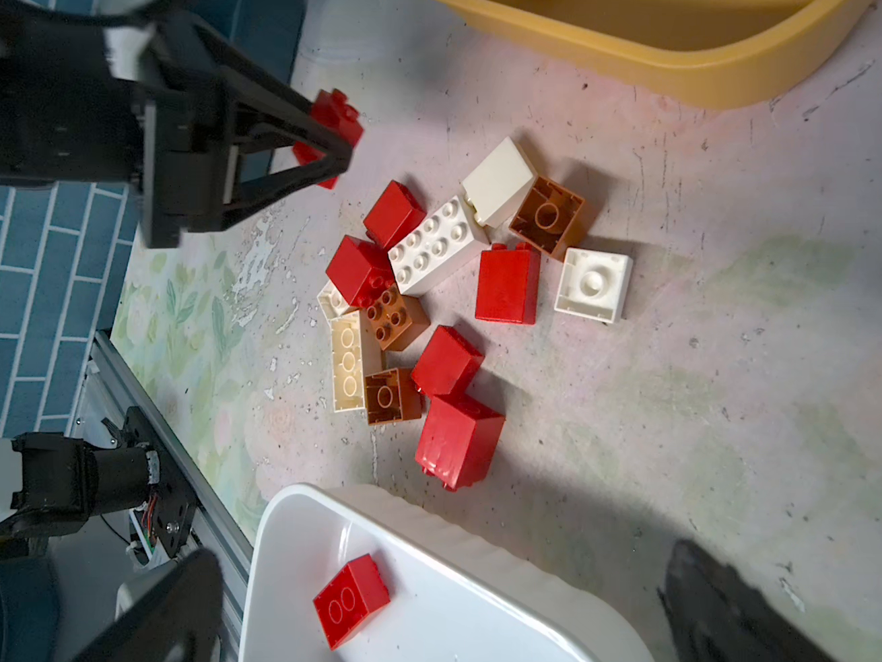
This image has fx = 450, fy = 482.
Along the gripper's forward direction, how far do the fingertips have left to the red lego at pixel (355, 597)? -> 12.0 cm
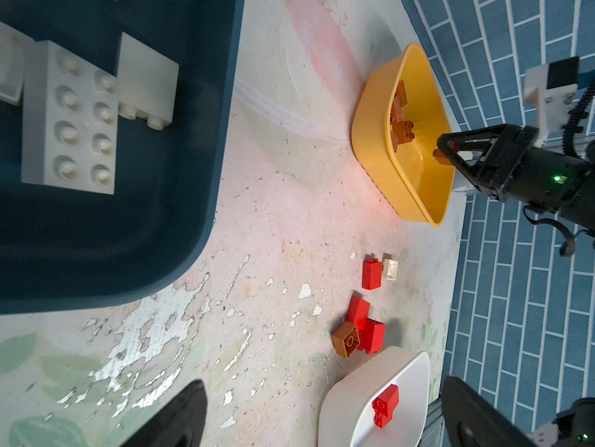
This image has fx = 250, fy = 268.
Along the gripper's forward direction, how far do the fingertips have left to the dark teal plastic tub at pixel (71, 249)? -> 7.1 cm
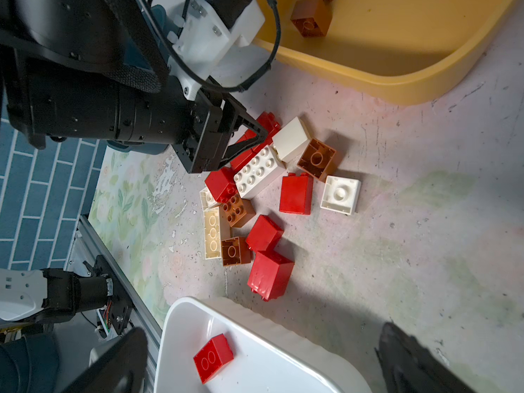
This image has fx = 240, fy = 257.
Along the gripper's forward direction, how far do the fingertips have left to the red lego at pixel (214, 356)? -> 11.8 cm
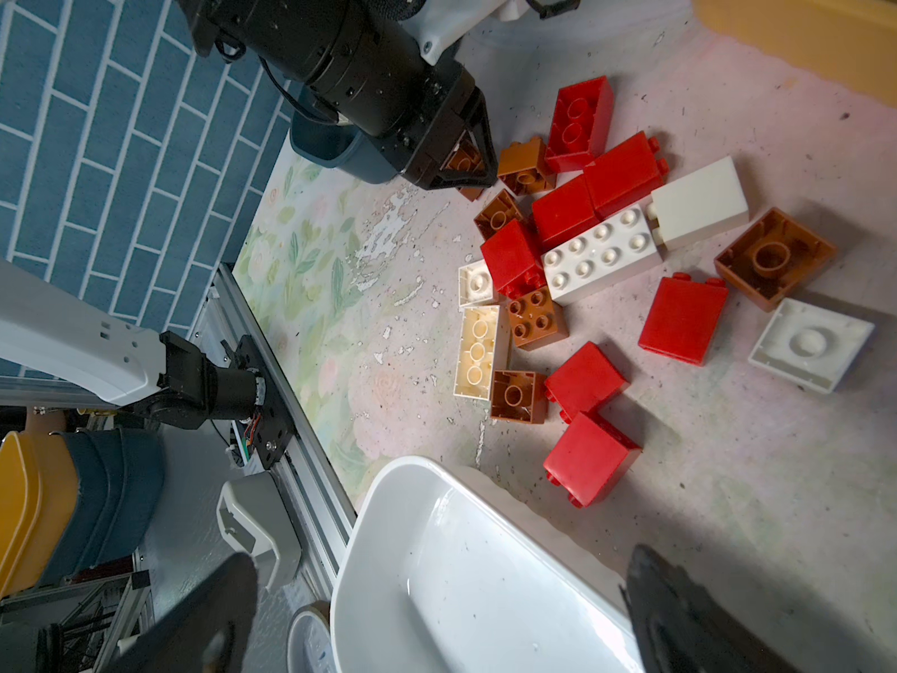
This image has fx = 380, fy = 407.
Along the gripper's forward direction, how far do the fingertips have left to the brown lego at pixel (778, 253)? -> 12.0 cm
